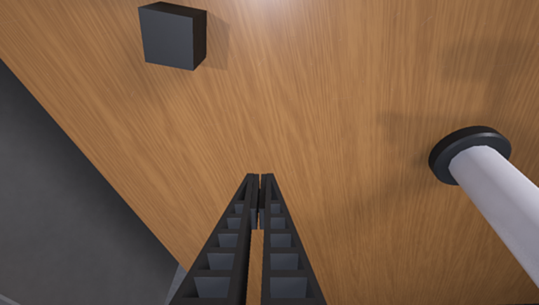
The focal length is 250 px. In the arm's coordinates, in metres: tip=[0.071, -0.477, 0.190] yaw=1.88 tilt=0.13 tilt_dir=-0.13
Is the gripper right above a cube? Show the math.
Cube: pixel (173, 35)
Where the gripper would land: (277, 52)
Offset right in the picture ≈ -0.094 m
Offset up in the picture ≈ 0.027 m
Picture right, in the arm's axes = (cos(yaw), sin(yaw)) = (cos(1.88), sin(1.88)) = (-0.304, 0.953)
Picture up, in the arm's axes = (-sin(yaw), cos(yaw)) = (-0.953, -0.304)
Move = offset right * picture right + offset up * picture up = -0.094 * (-0.304, 0.953) + 0.027 * (-0.953, -0.304) = (0.003, -0.098) m
Target = tip + move = (0.071, -0.477) + (0.003, -0.098) = (0.074, -0.575) m
Length of the move = sqrt(0.003^2 + (-0.098)^2) = 0.098 m
Lined up (within 0.02 m)? 0.098 >= 0.02, so no
